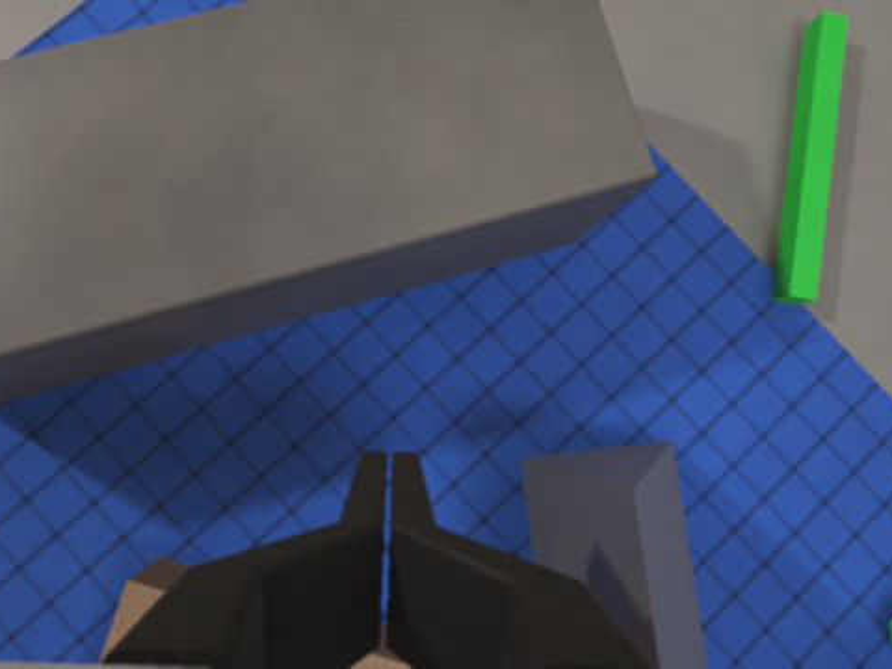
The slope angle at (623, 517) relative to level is 90 deg.
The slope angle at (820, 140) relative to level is 0 deg.
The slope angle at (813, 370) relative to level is 0 deg.
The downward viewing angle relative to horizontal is 80 deg.
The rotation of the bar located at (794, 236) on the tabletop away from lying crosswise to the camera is 80 deg.
